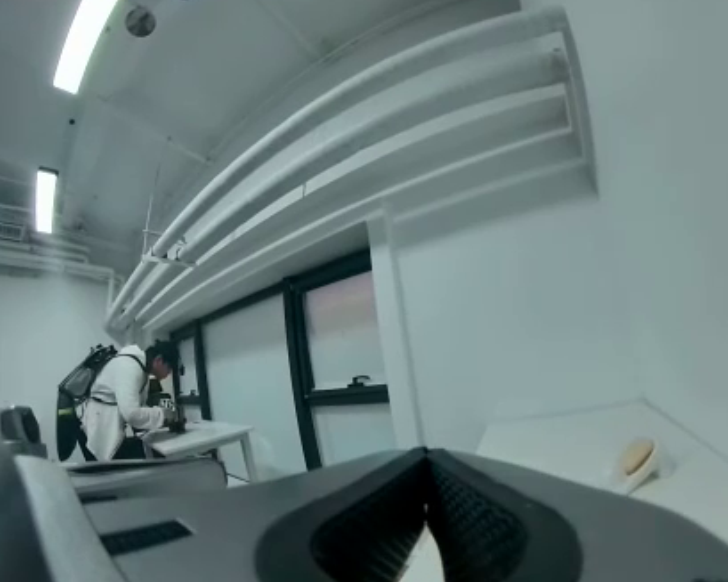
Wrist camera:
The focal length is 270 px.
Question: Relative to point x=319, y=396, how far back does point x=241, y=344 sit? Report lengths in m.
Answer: approx. 0.66 meters

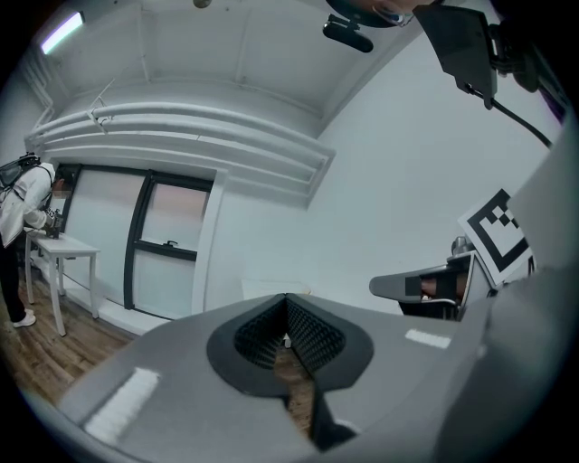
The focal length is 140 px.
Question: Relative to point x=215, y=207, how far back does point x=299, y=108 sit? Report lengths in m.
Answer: approx. 0.60 meters

